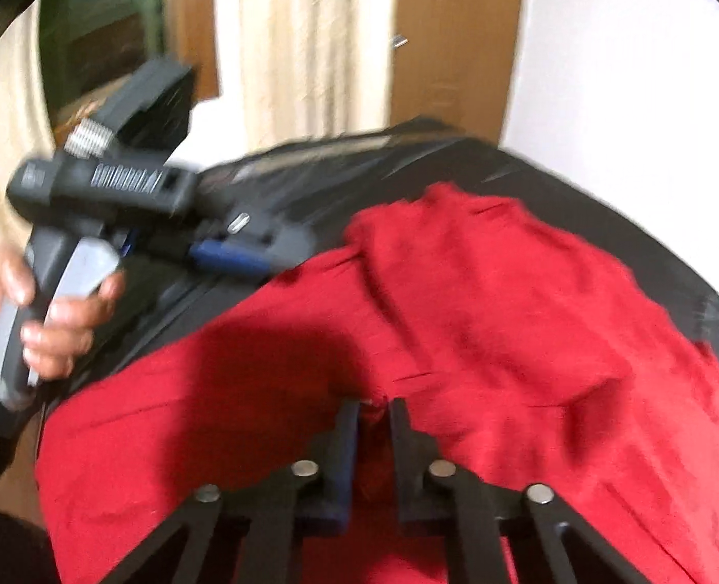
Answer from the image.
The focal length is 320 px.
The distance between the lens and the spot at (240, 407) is 0.144 m.
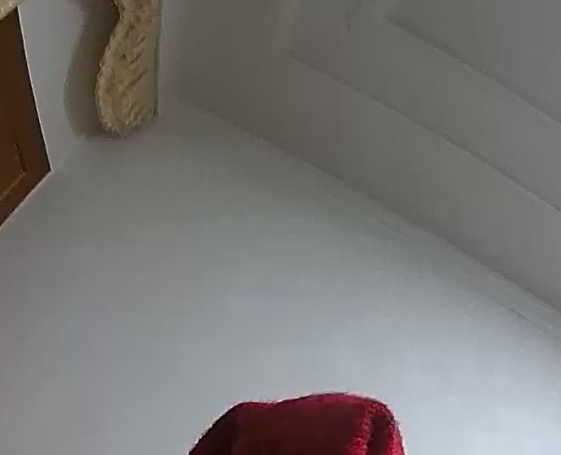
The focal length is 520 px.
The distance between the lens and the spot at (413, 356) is 2.002 m.
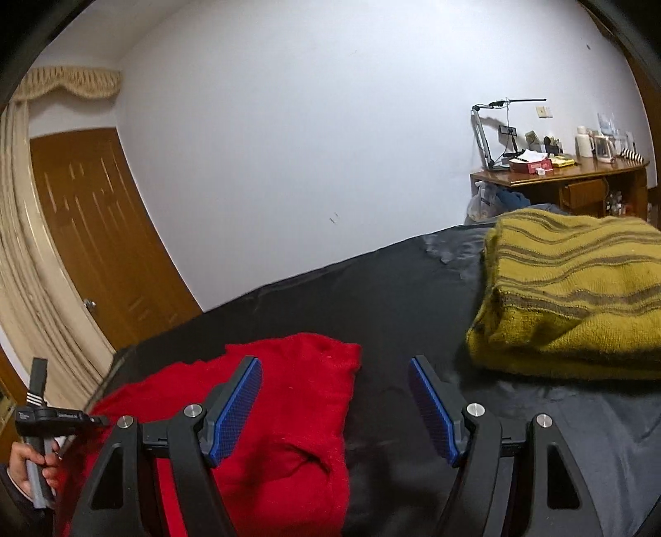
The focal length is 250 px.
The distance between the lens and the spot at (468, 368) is 0.195 m.
